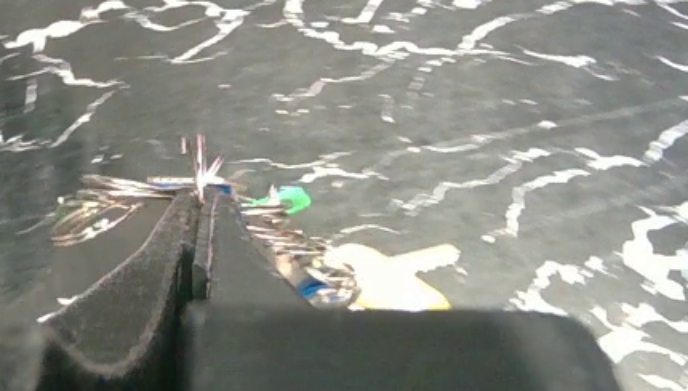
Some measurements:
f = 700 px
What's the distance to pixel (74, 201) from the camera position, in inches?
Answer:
11.4 inches.
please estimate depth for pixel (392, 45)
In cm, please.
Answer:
32.3 centimetres.
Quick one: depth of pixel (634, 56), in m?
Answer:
0.327 metres.
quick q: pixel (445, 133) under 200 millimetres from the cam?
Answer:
No.
